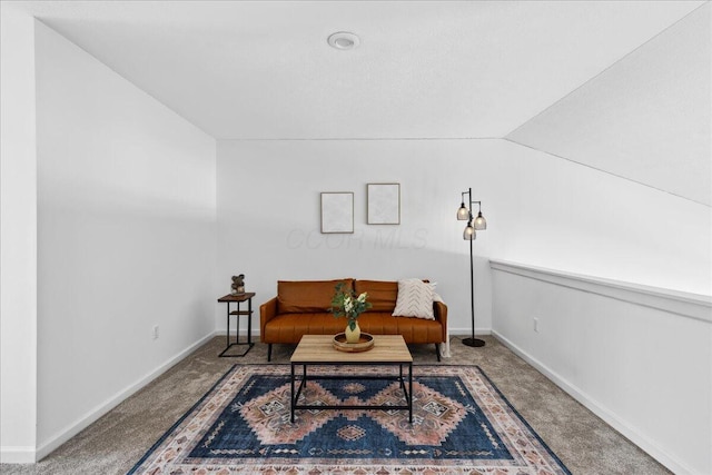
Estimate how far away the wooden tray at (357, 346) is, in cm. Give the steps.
Edges: (332, 342), (374, 343)
Real size ≈ 33.1 cm
Size in the image = sqrt((374 - 332)^2 + (343 - 342)^2) = 42 px
Focal length ≈ 310 px
Distance = focal length * real size / size in the image = 310 * 33.1 / 42 = 244.3 cm
